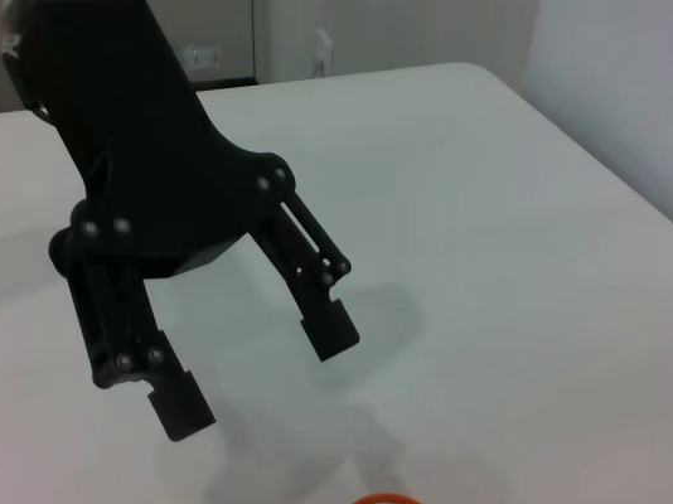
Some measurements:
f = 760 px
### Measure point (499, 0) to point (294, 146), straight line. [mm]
around 326 millimeters

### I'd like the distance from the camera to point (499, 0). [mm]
around 817 millimeters

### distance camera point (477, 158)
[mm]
around 643 millimeters

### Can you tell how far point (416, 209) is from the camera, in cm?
around 57.4 centimeters

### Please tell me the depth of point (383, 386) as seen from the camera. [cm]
around 43.1 centimeters

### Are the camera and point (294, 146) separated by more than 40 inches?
no

